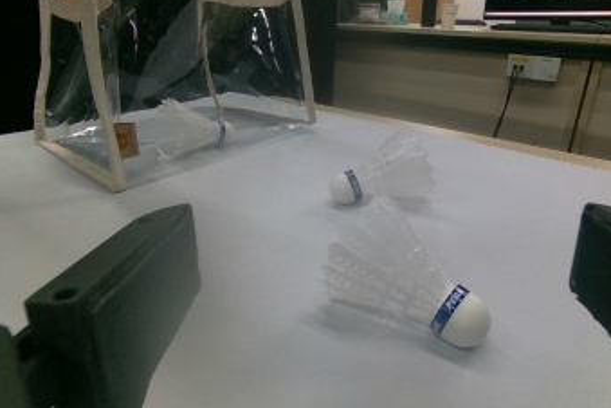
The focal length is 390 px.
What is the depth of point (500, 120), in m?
1.309
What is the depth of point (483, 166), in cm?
40.2
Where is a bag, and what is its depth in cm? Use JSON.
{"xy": [175, 83], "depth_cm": 38.1}
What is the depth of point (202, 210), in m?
0.311
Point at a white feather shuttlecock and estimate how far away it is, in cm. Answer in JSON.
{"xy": [186, 132], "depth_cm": 39.9}
